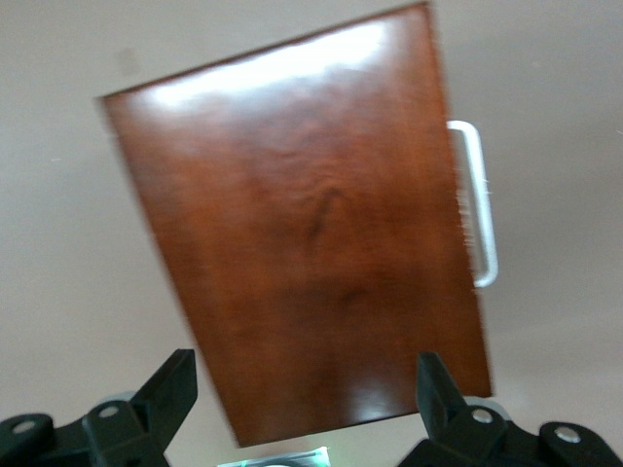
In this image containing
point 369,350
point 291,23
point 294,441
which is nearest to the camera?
point 369,350

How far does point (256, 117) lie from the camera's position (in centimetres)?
28.7

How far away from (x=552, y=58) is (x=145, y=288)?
628 mm

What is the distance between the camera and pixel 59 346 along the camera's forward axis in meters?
0.585

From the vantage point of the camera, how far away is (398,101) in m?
0.282

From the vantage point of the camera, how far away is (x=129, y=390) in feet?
1.967

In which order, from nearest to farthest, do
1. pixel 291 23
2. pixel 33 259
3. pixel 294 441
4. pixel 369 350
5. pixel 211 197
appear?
pixel 211 197 < pixel 369 350 < pixel 291 23 < pixel 33 259 < pixel 294 441

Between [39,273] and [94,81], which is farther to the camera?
[39,273]

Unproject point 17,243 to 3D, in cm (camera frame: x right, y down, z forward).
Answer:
(-43.4, 0.9, 54.5)

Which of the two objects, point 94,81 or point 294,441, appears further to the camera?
point 294,441

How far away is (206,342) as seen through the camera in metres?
0.338

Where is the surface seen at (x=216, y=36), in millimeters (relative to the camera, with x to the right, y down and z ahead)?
(-122, -251, 467)

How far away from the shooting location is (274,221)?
1.011 ft

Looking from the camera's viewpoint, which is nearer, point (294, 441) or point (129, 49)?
point (129, 49)

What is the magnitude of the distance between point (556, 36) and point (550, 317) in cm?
38.2

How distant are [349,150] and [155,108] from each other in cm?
15.2

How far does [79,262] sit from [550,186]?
0.673m

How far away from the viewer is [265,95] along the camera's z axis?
0.927 feet

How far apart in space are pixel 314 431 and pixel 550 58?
51.2 centimetres

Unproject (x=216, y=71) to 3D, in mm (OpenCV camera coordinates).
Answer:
(-73, -124, 279)

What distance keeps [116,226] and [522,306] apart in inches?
23.66

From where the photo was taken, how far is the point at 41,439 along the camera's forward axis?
9.9 cm

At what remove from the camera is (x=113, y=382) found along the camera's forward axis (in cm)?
60.0
